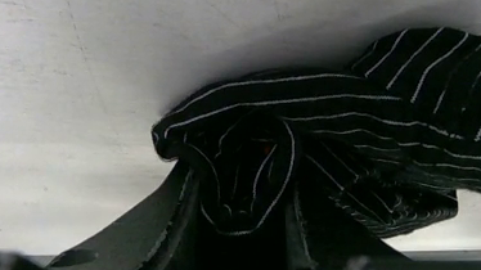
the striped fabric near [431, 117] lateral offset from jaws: Right 0.04 m
